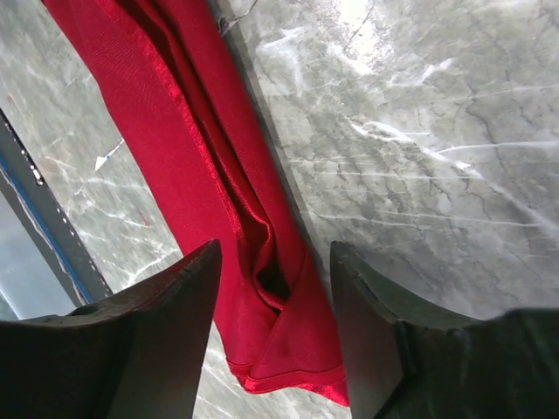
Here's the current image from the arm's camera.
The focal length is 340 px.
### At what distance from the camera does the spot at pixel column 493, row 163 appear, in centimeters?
10.3

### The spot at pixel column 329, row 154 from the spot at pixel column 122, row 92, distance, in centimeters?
10.2

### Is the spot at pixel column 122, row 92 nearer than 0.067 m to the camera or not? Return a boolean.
False

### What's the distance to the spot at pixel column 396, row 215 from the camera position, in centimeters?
12.8

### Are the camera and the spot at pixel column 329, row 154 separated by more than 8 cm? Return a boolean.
True

